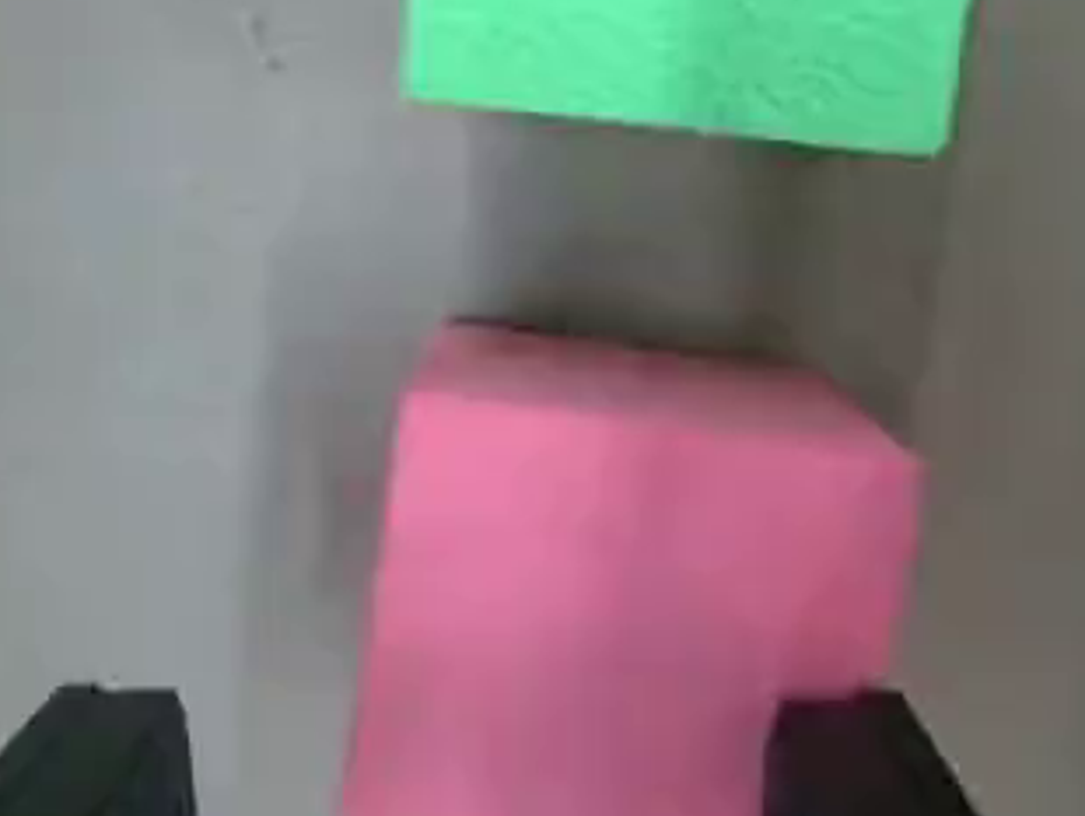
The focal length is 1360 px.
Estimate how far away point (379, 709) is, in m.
0.142
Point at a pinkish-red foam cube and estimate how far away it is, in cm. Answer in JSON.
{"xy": [642, 544], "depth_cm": 13.9}
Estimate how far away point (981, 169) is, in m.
0.205
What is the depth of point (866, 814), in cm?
11.5
